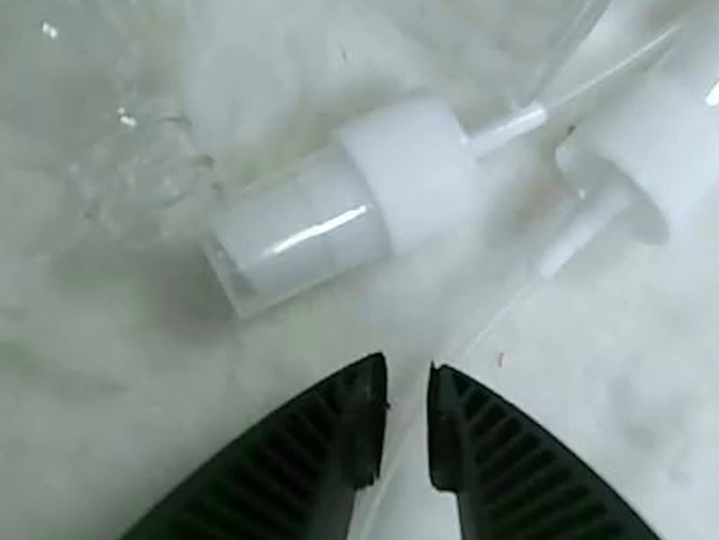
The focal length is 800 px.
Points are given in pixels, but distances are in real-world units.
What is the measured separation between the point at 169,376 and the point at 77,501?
0.03 meters

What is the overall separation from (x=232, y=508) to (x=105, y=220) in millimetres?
78

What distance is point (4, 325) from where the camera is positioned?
16.1 centimetres

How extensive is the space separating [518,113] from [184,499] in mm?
97

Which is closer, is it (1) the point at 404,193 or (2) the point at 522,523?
(2) the point at 522,523

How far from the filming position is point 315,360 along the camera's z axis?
6.19 inches

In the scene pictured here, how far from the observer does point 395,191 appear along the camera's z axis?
0.14 metres

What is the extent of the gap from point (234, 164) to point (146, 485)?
2.51 inches

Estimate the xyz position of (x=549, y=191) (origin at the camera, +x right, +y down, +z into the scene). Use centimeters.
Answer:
(3.8, -1.6, 16.0)

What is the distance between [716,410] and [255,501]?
0.10 m

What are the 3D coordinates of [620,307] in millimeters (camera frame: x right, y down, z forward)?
(52, 7, 157)

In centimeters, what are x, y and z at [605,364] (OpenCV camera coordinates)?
(4.9, 1.9, 15.5)

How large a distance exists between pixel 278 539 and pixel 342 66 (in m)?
0.10

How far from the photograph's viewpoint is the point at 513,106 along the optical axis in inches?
6.33

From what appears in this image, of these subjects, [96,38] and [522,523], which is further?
[96,38]

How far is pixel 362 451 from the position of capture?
12.2 centimetres

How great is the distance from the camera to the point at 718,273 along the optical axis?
0.16 m

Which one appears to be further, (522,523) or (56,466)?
(56,466)

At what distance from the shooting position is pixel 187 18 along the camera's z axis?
0.547 ft

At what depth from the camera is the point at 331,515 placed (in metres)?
0.11

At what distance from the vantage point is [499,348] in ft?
0.52
